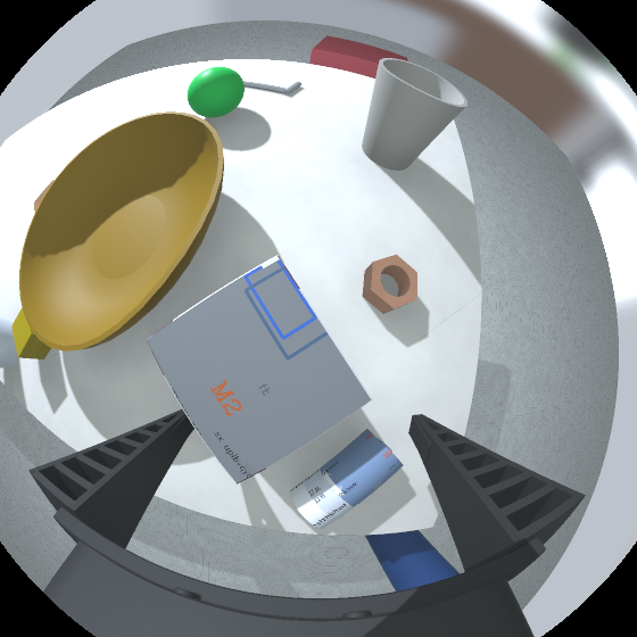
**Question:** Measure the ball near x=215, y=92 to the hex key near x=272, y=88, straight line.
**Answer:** Approximately 0.091 metres

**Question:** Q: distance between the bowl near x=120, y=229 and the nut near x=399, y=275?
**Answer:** Approximately 0.217 metres

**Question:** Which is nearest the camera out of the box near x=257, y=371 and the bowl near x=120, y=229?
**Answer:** The box

